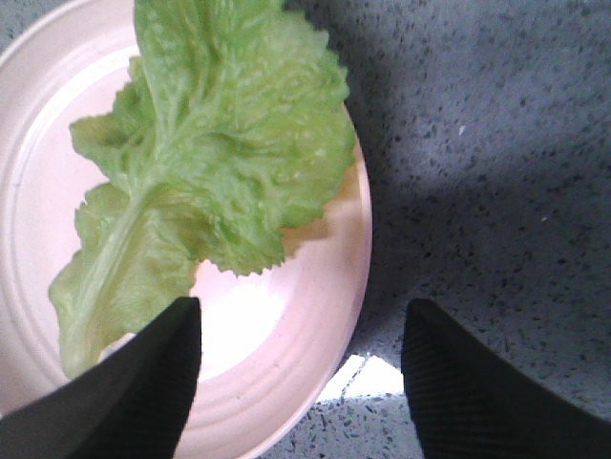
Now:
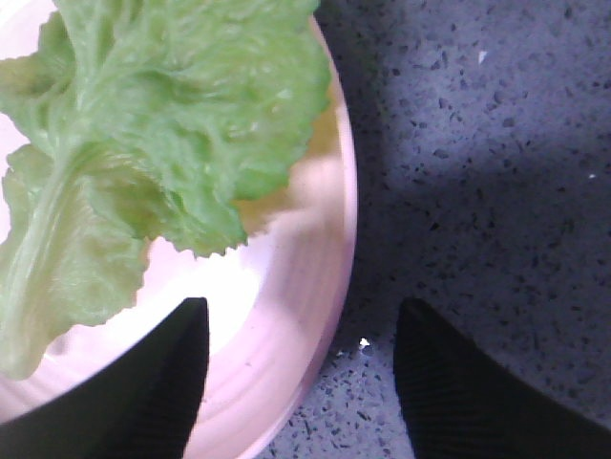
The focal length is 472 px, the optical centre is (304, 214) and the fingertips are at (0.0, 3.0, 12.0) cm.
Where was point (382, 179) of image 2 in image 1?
[387, 218]
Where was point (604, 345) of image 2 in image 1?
[558, 348]
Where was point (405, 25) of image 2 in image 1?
[404, 105]
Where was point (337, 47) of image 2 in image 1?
[353, 119]
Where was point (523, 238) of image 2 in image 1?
[495, 265]
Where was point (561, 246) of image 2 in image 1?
[523, 271]
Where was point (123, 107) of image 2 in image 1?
[199, 158]
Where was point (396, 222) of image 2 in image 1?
[398, 251]
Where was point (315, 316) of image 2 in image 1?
[334, 324]
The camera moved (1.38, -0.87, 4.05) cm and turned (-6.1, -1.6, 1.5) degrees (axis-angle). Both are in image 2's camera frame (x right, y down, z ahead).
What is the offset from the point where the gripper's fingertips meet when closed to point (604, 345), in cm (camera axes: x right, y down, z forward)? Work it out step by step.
Same point in image 1: (558, 348)
Lens distortion: small
Without the rotation = (558, 348) rotated by (6.1, 1.6, -1.5) degrees = (572, 290)
Parallax in y = 290 - 345 = -55 px
Pixels from centre = 290 - 214 = 76 px
Depth = (focal length * move down - pixels from centre * move ahead) / parallax = (472 * (-0.87) - 76 * 4.05) / (-55) = (-410.64 - 307.8) / (-55) = -718.44 / (-55) = 13.1 cm
Right of the camera = (x - centre x) * depth / focal length = (604 - 304) * 13.1 / 472 = 8.3 cm
Down from the camera = (y - centre y) * depth / focal length = (345 - 214) * 13.1 / 472 = 3.6 cm
Offset = (right, down, depth) - fingertips = (8.3, 3.6, 13.1) - (0.0, 3.0, 12.0) = (8.3, 0.6, 1.1) cm
Between the fingers? no
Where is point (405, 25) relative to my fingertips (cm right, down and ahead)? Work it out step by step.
Same point in image 1: (404, 105)
Lens distortion: small, but the point shifts too little to triangulate reliably
Depth by eye: about 14.2 cm
Right of the camera = (x - centre x) * depth / focal length = (405 - 304) * 14.2 / 472 = 3.0 cm
Down from the camera = (y - centre y) * depth / focal length = (25 - 214) * 14.2 / 472 = -5.7 cm
Offset = (right, down, depth) - fingertips = (3.0, -5.7, 14.2) - (0.0, 3.0, 12.0) = (3.0, -8.7, 2.2) cm
Between the fingers? no
